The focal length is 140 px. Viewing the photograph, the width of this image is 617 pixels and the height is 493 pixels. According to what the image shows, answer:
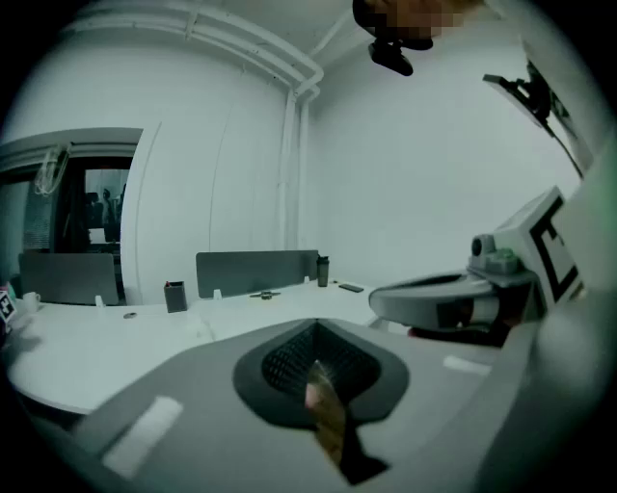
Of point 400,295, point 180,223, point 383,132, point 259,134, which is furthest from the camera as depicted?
point 259,134

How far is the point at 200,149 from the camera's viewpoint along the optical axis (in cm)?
75.1

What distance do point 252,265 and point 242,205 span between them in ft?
1.62

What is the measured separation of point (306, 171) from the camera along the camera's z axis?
1.28 meters

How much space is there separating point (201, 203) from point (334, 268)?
1.08 metres

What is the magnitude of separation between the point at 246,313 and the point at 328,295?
0.44m

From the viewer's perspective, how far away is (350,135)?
1123 millimetres

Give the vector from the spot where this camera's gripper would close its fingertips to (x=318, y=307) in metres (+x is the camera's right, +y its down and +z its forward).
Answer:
(0.027, 0.228, 0.520)

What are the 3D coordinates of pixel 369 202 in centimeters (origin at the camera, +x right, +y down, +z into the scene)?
(43.3, -32.0, 100.7)

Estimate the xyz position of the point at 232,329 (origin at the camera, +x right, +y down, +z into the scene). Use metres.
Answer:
(-0.260, 0.280, 0.411)

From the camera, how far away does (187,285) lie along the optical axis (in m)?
0.73

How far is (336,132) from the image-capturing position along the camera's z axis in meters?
1.22

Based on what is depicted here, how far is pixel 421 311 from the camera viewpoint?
0.262 ft

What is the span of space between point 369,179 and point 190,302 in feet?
4.47

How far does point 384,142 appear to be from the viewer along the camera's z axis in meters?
0.93

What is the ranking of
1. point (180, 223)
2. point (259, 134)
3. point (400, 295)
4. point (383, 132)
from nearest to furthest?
point (400, 295) < point (180, 223) < point (383, 132) < point (259, 134)

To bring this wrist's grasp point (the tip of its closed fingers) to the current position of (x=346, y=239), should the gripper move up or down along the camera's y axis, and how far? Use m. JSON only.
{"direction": "up", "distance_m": 0.106}

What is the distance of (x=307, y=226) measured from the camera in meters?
1.28

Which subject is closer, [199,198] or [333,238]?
[199,198]

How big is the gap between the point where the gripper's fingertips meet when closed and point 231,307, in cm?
62.4

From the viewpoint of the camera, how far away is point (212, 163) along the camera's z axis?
32.37 inches

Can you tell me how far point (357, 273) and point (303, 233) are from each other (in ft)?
1.83

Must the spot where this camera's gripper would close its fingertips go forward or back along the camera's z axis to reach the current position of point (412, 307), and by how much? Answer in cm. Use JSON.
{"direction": "back", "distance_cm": 2.4}

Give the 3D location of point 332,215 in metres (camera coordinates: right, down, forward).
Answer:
(0.181, -0.264, 1.219)

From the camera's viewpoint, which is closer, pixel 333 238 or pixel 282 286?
pixel 282 286

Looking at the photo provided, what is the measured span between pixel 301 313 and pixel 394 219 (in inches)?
32.37
